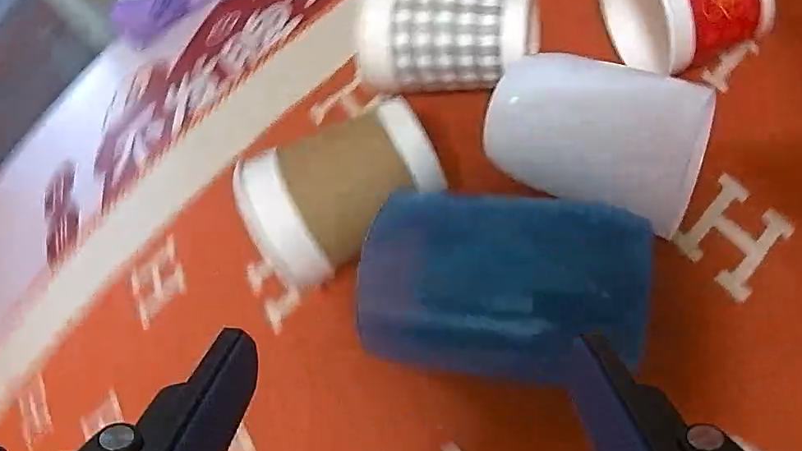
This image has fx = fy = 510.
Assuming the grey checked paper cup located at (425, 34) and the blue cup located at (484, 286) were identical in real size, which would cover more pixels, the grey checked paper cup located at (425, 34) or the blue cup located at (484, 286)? the blue cup
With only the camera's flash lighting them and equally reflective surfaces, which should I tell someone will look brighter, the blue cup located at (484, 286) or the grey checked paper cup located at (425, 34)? the blue cup
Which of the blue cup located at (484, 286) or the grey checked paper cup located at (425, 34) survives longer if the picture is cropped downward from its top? the blue cup
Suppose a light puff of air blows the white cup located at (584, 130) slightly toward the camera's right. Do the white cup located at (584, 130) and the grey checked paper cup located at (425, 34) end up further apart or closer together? further apart
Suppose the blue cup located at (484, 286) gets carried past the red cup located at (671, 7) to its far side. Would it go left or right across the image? right
